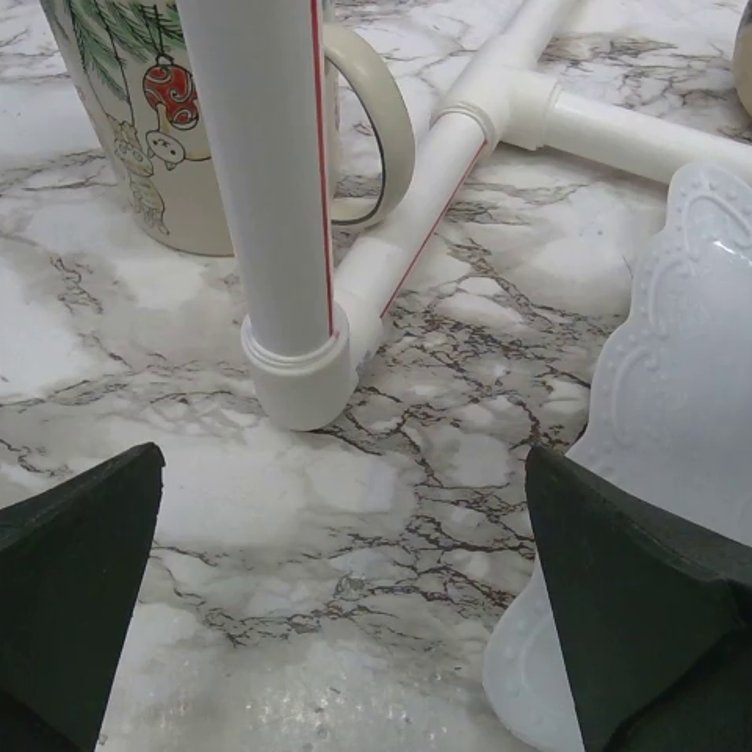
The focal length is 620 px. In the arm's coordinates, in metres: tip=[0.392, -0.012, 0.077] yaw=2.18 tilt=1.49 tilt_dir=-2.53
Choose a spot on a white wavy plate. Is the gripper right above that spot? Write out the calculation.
White wavy plate: pixel (729, 419)
Where the gripper would land: (347, 551)
Offset right in the picture ≈ 0.142 m
Offset up in the picture ≈ 0.050 m
Picture right, in the arm's axes = (cos(yaw), sin(yaw)) = (cos(2.18), sin(2.18)) = (-0.572, 0.820)
Picture up, in the arm's axes = (-sin(yaw), cos(yaw)) = (-0.820, -0.572)
Move = offset right × picture right + offset up × picture up = 0.142 × (-0.572, 0.820) + 0.050 × (-0.820, -0.572) = (-0.122, 0.088) m
New position = tip + move = (0.392, -0.012) + (-0.122, 0.088) = (0.270, 0.076) m
Length of the move = √((-0.122)² + 0.088²) = 0.150 m
Lined up (within 0.02 m)? 0.150 ≥ 0.02, so no
